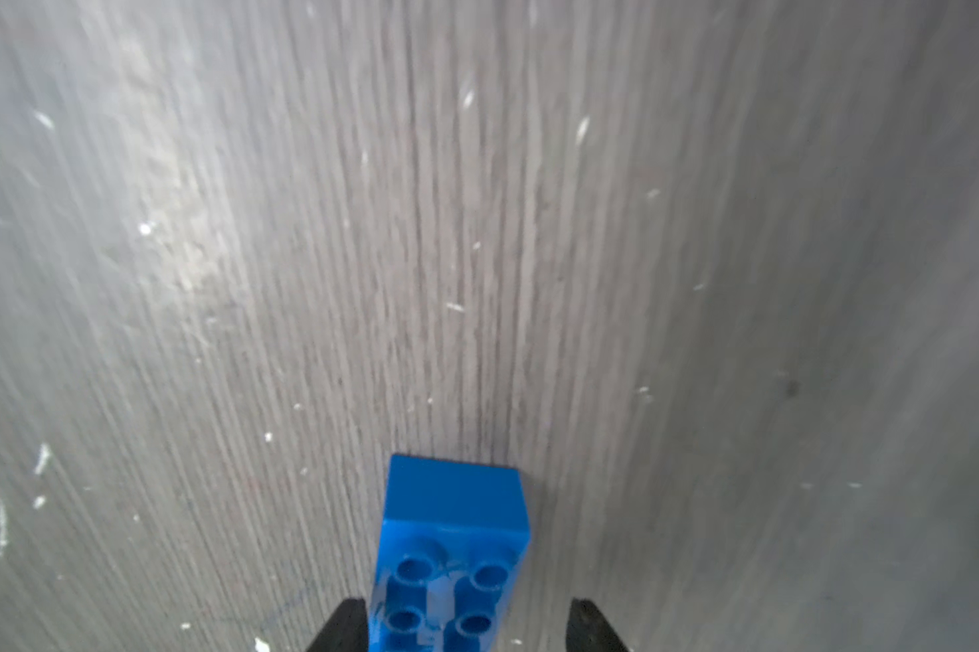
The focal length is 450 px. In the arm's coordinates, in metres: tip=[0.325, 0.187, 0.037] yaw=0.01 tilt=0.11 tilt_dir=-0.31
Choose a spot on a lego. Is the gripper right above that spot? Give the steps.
Lego: pixel (455, 514)
Going straight down, the gripper lands at: (484, 604)
Error right in the picture ≈ -0.006 m
Error up in the picture ≈ 0.019 m
Picture right, in the arm's axes = (cos(yaw), sin(yaw)) = (cos(0.01), sin(0.01)) = (1.000, 0.010)
Picture up, in the arm's axes = (-sin(yaw), cos(yaw)) = (-0.010, 1.000)
Move = error right × picture right + error up × picture up = -0.006 × (1.000, 0.010) + 0.019 × (-0.010, 1.000) = (-0.006, 0.019) m
New position = tip + move = (0.325, 0.187) + (-0.006, 0.019) = (0.319, 0.206) m
Distance to move = √((-0.006)² + 0.019²) = 0.01992 m
Lined up (within 0.02 m)? 0.01992 < 0.02, so yes
